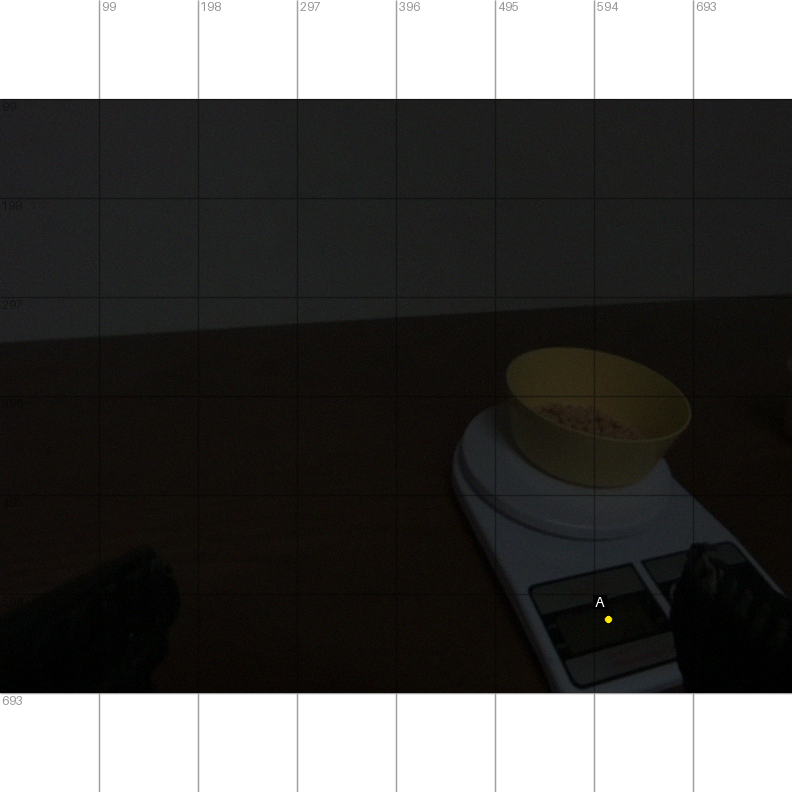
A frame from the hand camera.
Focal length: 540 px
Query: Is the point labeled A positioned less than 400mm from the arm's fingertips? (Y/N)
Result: Y
